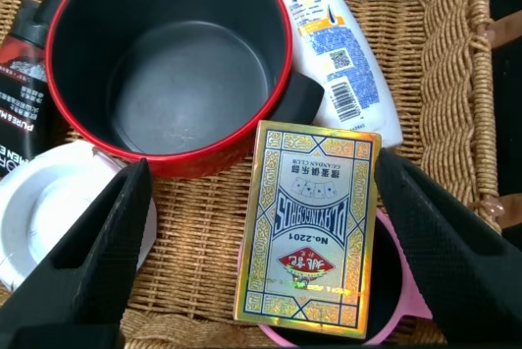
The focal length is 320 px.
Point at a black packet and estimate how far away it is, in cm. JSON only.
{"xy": [13, 93], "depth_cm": 22.2}
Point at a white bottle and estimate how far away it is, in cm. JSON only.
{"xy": [346, 64], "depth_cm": 21.9}
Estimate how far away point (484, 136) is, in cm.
17.8
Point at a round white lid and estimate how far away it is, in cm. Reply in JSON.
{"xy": [47, 221], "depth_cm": 20.5}
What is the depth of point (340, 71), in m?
0.217
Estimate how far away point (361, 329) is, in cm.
14.3
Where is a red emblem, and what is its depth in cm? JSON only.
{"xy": [306, 261], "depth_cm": 14.9}
